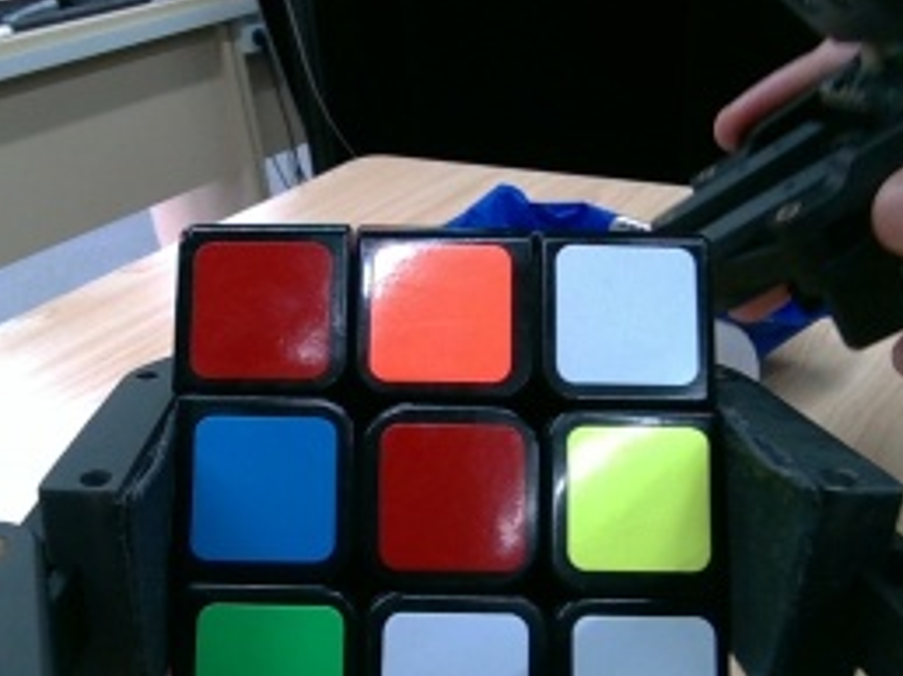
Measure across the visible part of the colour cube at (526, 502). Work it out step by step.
Real span: about 6.1 cm
Endpoints: (176, 502), (719, 502)
Span in pixels = 719 - 176 = 543 px
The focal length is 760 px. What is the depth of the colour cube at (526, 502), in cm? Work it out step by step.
Depth = focal length * real span / span in pixels = 760 * 6.1 / 543 = 8.5 cm
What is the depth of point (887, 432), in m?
0.282
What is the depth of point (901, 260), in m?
0.181
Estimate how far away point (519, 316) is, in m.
0.088
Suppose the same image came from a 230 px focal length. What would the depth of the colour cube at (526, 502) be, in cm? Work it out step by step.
Depth = focal length * real span / span in pixels = 230 * 6.1 / 543 = 2.6 cm
